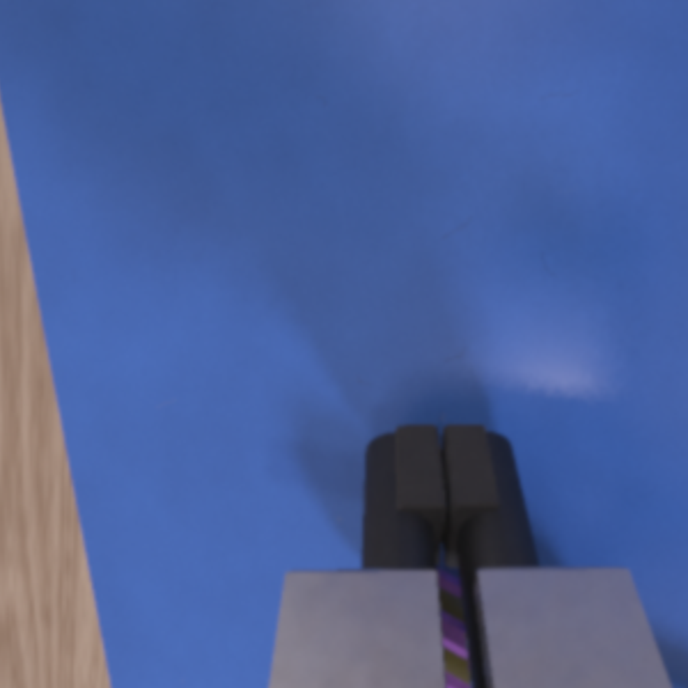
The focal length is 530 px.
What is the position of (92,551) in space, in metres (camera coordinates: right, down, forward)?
(-0.075, 0.065, 0.165)

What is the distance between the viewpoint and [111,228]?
5.63 inches

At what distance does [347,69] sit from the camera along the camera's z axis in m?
0.11

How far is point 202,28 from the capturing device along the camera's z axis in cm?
12.5

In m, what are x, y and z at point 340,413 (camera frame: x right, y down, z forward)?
(0.000, 0.018, 0.126)

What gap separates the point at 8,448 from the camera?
172 mm

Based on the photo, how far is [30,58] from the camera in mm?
144

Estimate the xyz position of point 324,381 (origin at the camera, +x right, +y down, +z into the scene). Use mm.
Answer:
(-4, 10, 126)

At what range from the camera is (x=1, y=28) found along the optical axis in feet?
0.48

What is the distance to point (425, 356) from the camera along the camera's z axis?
0.12m

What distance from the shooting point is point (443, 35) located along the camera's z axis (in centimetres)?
10.6

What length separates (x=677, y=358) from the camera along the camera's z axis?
0.10m

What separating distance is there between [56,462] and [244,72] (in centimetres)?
12.1
